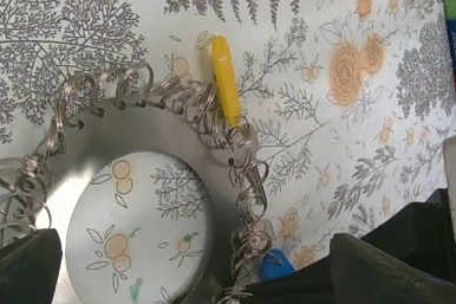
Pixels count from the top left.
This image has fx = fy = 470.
Relative to the end effector, the yellow-headed key at (221, 51) falls on the right.
